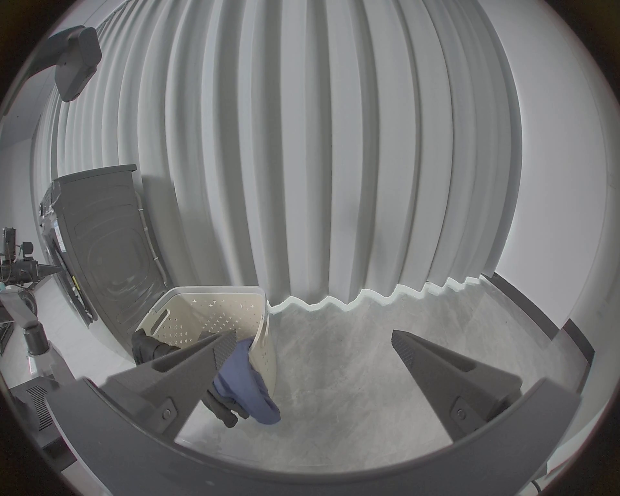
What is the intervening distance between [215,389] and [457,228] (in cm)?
122.3

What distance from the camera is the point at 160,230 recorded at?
0.71 m

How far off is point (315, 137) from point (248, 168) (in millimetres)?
309

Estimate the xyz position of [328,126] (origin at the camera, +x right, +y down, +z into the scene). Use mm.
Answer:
(77, -516, 618)

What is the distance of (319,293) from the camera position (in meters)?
0.92

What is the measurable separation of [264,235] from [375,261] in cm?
59.4

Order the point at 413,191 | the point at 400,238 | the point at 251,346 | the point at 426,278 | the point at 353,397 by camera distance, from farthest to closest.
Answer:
1. the point at 426,278
2. the point at 400,238
3. the point at 413,191
4. the point at 353,397
5. the point at 251,346

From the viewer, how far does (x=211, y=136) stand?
0.56 metres

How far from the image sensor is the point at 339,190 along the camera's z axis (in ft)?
2.36

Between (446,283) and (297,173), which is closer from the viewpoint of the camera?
(297,173)

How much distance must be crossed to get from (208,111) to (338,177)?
65.6 cm

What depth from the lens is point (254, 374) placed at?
0.29 m

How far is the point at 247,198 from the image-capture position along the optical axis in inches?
29.15

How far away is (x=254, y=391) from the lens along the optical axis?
267mm

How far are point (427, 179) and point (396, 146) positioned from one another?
23.6 cm

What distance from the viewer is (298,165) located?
2.147 ft

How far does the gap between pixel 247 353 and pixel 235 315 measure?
310mm

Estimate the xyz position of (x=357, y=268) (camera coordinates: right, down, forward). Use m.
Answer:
(0.243, 0.104, 0.844)

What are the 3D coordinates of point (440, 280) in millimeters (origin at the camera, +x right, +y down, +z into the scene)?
(840, 209, 903)

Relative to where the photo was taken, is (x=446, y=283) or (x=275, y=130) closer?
(x=275, y=130)

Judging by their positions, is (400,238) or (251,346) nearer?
(251,346)

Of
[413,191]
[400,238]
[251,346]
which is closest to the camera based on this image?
[251,346]

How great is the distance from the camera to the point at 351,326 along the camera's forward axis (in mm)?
776
